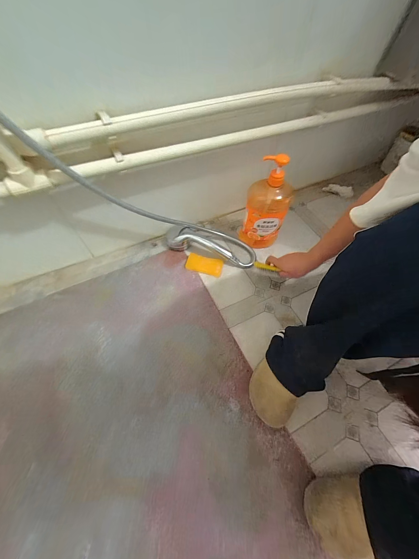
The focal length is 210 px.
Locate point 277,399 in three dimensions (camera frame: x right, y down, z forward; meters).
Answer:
(0.133, 0.236, 0.411)

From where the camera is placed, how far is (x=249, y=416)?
439 mm

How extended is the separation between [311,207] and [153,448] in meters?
0.865

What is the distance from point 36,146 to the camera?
0.330 metres

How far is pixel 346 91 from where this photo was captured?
55.2 cm

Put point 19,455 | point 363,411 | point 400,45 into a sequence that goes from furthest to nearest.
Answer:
point 400,45, point 363,411, point 19,455

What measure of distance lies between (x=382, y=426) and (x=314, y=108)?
0.803 m

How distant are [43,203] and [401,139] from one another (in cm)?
126.8

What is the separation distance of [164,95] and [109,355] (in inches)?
24.68

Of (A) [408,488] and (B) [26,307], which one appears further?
(B) [26,307]

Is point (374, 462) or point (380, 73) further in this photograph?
point (380, 73)

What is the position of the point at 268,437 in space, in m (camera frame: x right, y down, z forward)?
(0.119, 0.319, 0.423)

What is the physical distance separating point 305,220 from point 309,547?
78.8 centimetres

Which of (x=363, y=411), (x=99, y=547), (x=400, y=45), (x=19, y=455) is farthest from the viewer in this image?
(x=400, y=45)

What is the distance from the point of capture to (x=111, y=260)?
0.641m

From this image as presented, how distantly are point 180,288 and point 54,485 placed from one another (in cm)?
44.9

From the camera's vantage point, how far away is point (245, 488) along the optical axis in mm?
386

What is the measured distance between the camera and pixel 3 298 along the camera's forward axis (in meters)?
0.558

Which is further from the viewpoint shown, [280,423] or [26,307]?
[26,307]

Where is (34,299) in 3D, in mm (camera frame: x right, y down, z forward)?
(-470, 54, 562)

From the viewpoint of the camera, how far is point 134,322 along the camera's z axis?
533mm

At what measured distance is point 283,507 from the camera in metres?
0.372

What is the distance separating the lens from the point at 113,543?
1.124ft
